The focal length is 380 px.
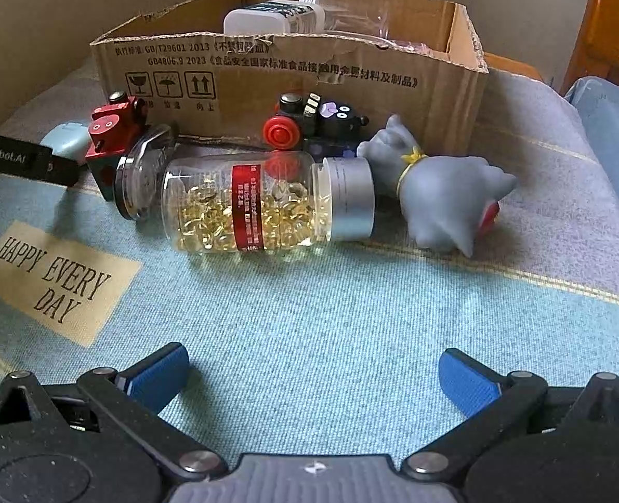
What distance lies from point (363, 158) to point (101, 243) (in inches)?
5.71

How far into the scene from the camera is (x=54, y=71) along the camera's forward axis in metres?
0.39

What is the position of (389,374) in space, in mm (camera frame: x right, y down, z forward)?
(32, 49, 147)

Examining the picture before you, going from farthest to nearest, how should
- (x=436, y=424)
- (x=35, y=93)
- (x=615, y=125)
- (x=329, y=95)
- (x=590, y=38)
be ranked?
(x=590, y=38), (x=615, y=125), (x=35, y=93), (x=329, y=95), (x=436, y=424)

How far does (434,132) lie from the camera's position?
0.20 meters

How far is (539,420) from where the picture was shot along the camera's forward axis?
2.97 inches

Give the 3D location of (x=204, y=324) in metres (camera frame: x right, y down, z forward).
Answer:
(-0.045, 0.031, 0.162)

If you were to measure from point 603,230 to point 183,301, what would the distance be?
258 mm

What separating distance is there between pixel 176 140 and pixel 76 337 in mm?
151

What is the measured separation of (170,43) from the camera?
19.5 centimetres

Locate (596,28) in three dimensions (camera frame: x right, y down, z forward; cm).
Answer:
(73.7, -58.2, 66.5)

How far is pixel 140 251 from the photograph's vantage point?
0.617 feet

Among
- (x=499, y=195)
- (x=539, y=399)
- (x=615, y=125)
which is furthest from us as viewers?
(x=615, y=125)

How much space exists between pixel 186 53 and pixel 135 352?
0.17 meters

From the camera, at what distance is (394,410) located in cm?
13.7

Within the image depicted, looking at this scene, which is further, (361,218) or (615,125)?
(615,125)

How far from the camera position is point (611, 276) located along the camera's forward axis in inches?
7.08

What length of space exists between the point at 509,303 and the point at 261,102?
0.17m

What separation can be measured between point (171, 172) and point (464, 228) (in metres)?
0.13

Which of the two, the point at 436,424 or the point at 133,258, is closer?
the point at 436,424

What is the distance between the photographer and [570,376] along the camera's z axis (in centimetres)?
14.2

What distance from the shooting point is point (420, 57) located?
171 millimetres

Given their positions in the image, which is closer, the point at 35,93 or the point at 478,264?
the point at 478,264
